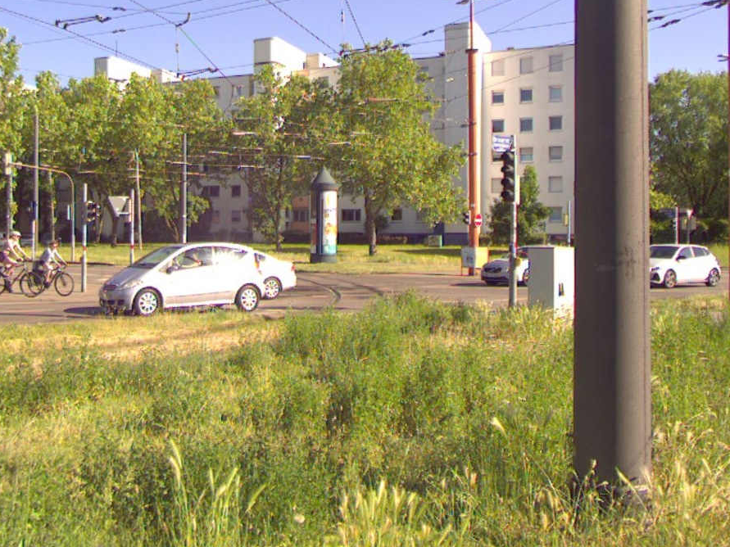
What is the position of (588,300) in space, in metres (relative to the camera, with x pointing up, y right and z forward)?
(-0.11, 0.96, 3.76)

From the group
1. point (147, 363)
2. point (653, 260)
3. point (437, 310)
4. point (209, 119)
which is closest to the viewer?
point (147, 363)

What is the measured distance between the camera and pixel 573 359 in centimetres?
383

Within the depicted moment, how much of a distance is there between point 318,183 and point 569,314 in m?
42.1

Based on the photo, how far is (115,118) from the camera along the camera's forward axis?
56.9 metres

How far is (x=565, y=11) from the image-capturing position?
3697 millimetres

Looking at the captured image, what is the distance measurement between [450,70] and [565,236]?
252ft

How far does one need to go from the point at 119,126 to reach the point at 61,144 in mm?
7248

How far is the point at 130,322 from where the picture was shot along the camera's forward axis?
1275cm

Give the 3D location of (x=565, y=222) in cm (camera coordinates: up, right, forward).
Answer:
(23, 89, 387)

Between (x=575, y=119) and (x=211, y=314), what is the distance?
11.0m

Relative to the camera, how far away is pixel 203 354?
903cm

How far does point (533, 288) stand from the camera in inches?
487

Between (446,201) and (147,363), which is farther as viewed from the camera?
(446,201)

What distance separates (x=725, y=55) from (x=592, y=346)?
11878 mm

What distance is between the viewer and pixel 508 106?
8104 centimetres

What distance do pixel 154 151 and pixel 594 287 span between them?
6654 centimetres

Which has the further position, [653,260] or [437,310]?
[653,260]

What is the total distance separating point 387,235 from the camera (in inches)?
3143

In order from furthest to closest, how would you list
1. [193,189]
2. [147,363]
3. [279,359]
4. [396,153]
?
[193,189]
[396,153]
[279,359]
[147,363]

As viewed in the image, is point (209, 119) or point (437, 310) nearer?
point (437, 310)

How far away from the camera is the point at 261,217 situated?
3036 inches

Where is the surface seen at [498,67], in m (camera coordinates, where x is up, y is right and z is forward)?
(19.47, 12.75, 81.23)
